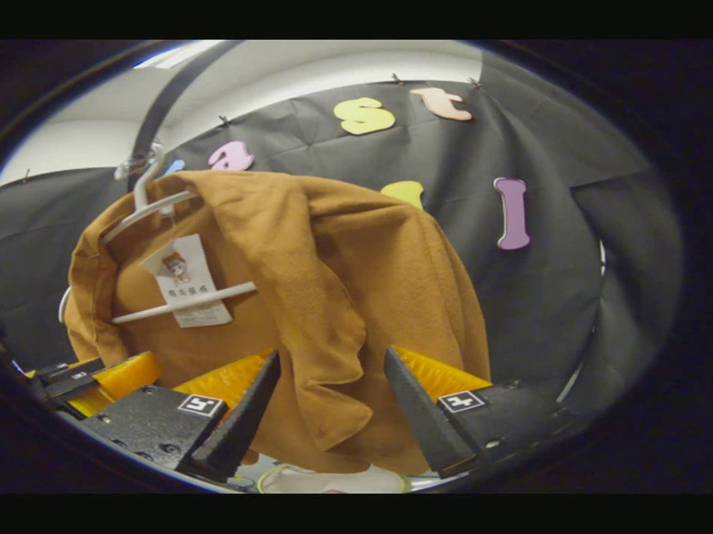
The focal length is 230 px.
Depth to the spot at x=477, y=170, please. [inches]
22.7 inches
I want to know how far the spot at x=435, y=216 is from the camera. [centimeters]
65.5 centimeters
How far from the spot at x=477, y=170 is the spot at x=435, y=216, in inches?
10.2 inches
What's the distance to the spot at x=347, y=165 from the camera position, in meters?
0.644 meters
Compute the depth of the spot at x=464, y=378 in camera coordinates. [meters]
0.091 meters
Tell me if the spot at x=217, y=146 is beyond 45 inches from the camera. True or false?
false
